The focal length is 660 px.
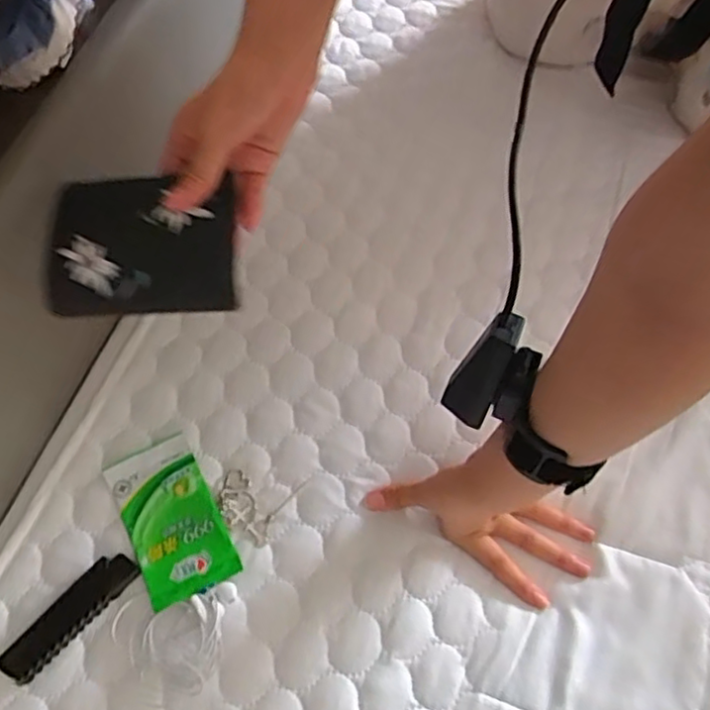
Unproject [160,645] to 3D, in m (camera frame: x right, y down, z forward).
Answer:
(-0.136, 0.202, 0.459)

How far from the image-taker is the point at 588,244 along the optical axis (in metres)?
0.622

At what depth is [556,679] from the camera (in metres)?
0.462

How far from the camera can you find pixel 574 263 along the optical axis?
0.610m

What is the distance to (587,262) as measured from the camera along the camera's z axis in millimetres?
612

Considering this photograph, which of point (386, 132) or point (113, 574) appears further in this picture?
point (386, 132)

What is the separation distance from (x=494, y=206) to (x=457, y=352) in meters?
0.162

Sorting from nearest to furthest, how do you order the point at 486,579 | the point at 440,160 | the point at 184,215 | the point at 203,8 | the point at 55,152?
the point at 184,215, the point at 55,152, the point at 486,579, the point at 203,8, the point at 440,160

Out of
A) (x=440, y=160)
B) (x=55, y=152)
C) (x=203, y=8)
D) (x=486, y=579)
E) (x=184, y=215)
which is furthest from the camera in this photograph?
(x=440, y=160)

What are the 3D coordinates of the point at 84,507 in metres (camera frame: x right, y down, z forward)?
(-0.206, 0.116, 0.497)

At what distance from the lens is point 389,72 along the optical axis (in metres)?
0.702

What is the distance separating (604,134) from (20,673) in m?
0.672

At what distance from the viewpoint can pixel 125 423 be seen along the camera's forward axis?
1.724ft

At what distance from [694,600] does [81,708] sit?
17.04 inches

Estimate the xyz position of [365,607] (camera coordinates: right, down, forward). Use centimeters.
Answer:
(0.7, 18.2, 48.1)

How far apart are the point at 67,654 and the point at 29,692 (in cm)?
3.2

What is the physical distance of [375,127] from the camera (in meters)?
0.675

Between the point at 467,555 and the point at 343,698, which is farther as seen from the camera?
the point at 467,555

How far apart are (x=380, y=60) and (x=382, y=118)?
7.0 centimetres

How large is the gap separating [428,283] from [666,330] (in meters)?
0.336

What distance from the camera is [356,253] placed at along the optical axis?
0.597 metres

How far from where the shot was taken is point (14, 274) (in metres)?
0.442
